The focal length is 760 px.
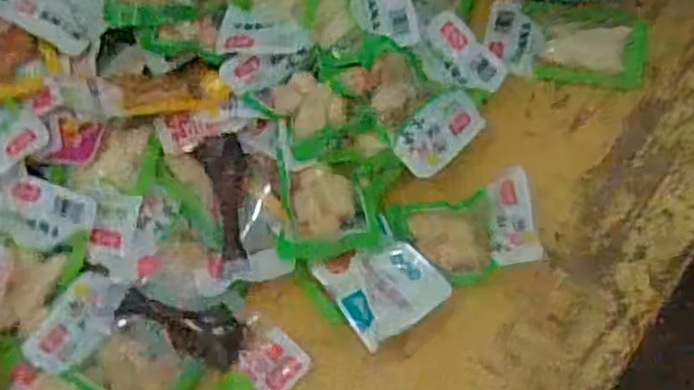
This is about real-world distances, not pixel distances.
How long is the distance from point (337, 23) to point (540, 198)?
8.71 inches

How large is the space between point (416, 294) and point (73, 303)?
266 mm

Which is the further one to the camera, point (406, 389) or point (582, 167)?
point (582, 167)

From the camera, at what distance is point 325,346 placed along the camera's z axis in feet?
1.846

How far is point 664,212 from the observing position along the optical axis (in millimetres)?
582

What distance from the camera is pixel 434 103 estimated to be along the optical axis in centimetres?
60.3

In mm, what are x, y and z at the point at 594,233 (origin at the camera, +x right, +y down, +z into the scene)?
(194, 30, 588)

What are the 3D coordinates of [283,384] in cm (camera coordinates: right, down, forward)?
(-4.7, 14.1, 55.8)

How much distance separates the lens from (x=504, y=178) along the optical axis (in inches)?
23.40

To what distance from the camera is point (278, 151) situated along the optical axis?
1.996ft

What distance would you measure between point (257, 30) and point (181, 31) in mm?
66

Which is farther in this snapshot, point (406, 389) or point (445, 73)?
point (445, 73)

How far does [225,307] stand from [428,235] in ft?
0.544

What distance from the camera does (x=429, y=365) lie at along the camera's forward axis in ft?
1.804

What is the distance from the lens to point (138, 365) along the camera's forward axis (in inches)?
22.43

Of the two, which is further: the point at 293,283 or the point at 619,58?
the point at 619,58

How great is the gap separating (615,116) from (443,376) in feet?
0.858

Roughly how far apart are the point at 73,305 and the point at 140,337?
0.061 metres

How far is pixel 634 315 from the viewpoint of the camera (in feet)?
1.822

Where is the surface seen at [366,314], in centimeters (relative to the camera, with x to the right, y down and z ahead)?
(1.5, 8.9, 56.0)

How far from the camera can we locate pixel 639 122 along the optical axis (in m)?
0.620
